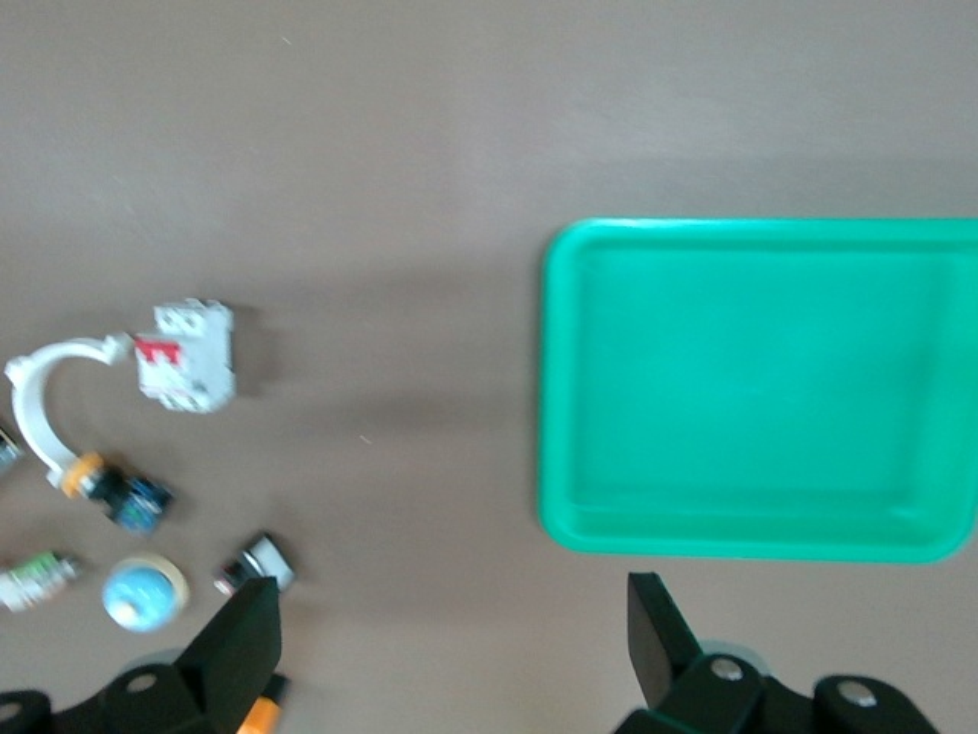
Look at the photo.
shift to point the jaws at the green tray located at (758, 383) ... 222 millimeters to the right, 14 millimeters up.
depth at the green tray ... 462 millimeters.
